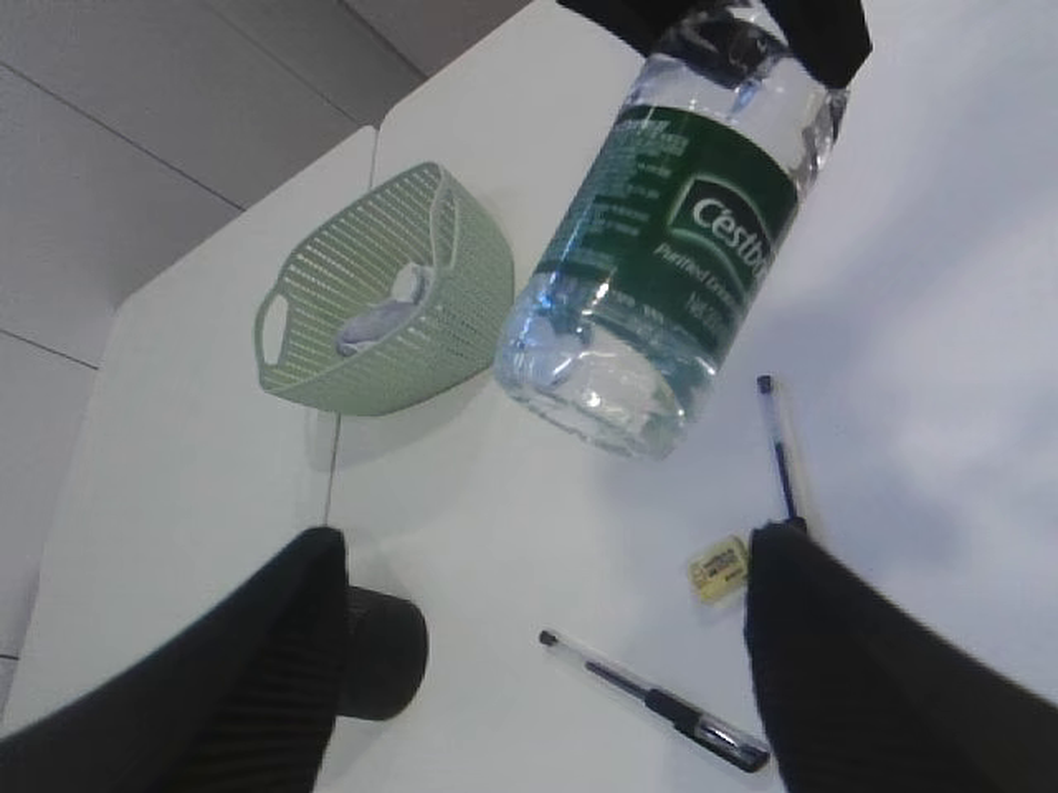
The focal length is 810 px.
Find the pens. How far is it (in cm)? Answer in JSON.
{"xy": [663, 702], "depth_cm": 41.2}
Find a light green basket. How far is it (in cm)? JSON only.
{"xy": [412, 357], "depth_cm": 58.0}
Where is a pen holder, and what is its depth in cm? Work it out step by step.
Position in the image: (384, 656)
Opposite edges: (379, 721), (391, 596)
Size in pixels = √((391 - 379)² + (721 - 596)²) = 126 px
True size ≈ 7.9 cm
Depth = focal length · true size / size in pixels = 810 · 7.9 / 126 = 50.8 cm
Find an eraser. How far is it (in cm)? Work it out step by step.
Position in the image: (716, 569)
Opposite edges: (708, 551), (736, 589)
Size in pixels = √((736 - 708)² + (589 - 551)²) = 47 px
True size ≈ 2.3 cm
Depth = focal length · true size / size in pixels = 810 · 2.3 / 47 = 39.6 cm
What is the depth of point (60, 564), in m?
0.994
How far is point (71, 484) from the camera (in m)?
1.071
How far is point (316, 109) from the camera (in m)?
1.758
